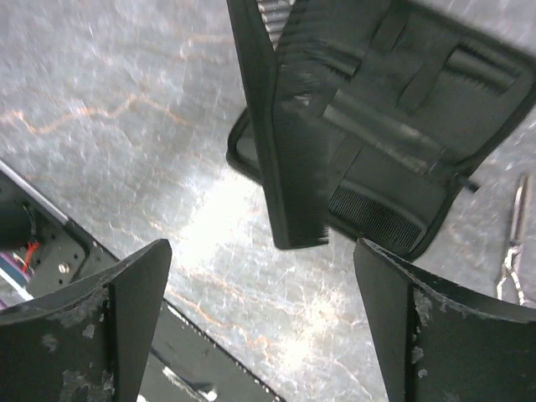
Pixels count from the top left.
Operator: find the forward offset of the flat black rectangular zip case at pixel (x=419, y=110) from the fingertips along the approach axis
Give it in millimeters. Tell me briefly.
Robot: About 174 mm, forward only.
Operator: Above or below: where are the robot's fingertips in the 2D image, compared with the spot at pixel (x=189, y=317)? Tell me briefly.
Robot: The robot's fingertips appear above the spot at pixel (x=189, y=317) in the 2D image.
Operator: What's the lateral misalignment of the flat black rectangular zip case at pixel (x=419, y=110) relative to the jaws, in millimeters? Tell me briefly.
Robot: Estimate: 142 mm to the right.
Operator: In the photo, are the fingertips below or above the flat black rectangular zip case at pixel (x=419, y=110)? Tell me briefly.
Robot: In the photo, the fingertips are below the flat black rectangular zip case at pixel (x=419, y=110).
